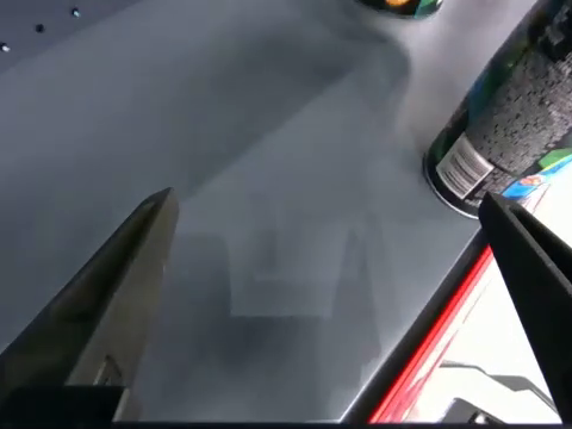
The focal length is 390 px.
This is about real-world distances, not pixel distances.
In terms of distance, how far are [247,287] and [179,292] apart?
3.3 cm

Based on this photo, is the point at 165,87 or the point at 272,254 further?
the point at 165,87

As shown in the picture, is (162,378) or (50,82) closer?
(162,378)

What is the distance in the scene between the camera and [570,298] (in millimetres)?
82

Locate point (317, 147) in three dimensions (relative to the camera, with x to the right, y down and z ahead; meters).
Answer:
(0.020, -0.041, 0.242)

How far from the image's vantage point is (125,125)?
0.24 m

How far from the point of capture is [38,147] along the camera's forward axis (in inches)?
9.05

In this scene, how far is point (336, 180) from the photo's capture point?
0.23m

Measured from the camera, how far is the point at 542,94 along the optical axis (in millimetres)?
154

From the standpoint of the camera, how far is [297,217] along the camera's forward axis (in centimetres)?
21.9

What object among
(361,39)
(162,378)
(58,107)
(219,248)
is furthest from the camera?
(361,39)

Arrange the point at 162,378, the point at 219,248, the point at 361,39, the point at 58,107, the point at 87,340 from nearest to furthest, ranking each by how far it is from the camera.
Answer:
the point at 87,340 < the point at 162,378 < the point at 219,248 < the point at 58,107 < the point at 361,39

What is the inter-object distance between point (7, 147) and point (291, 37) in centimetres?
19.5

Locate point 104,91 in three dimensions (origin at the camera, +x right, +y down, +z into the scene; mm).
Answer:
(-114, -78, 252)

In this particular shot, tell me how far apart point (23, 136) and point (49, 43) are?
2.91 inches

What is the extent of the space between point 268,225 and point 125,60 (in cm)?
15.5

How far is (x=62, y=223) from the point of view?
8.25 inches

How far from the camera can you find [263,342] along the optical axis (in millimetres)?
187

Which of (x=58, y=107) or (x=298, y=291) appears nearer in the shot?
(x=298, y=291)

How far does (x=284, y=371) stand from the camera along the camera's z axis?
181 mm

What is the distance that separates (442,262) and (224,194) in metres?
0.13

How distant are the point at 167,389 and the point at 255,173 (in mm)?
121

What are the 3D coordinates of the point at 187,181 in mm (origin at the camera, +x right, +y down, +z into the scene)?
(-55, -18, 225)
